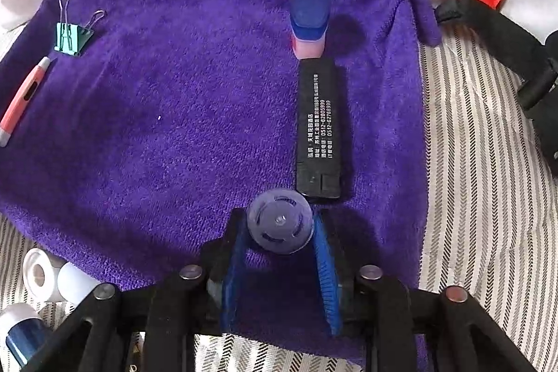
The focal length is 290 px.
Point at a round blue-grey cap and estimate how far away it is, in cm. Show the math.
Location: (280, 222)
Endpoints: (247, 221), (314, 221)
Size in the image = 314 - 247 = 67 px
True size ~ 2.7 cm
Depth = focal length * true size / size in the image = 290 * 2.7 / 67 = 11.7 cm
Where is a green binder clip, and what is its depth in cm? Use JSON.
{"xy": [72, 38], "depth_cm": 18.2}
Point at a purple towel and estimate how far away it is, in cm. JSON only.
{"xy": [191, 89], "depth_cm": 16.3}
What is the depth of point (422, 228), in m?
0.093
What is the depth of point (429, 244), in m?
0.122
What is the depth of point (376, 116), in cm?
14.2
